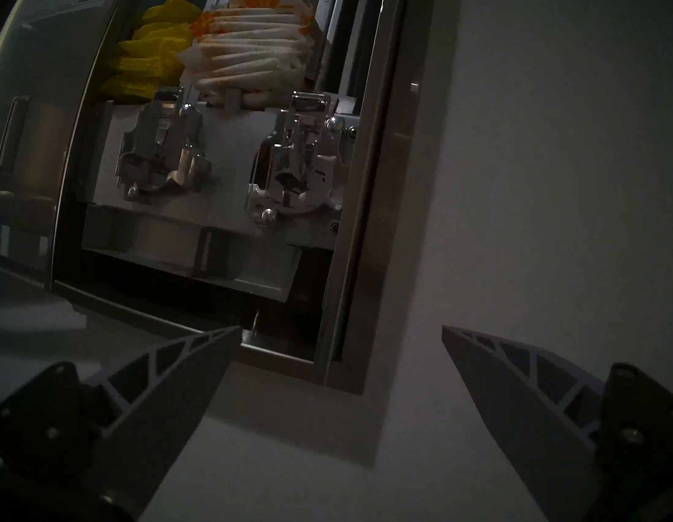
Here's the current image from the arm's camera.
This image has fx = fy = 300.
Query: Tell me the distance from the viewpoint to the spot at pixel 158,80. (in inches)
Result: 9.7 in.
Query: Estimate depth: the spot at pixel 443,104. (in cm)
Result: 23.9 cm.
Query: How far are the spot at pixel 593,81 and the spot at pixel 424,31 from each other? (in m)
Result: 0.163 m.
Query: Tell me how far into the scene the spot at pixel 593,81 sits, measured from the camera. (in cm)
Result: 21.4 cm.
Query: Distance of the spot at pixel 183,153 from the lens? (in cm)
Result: 22.2 cm.
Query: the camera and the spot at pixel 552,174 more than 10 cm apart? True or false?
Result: True.
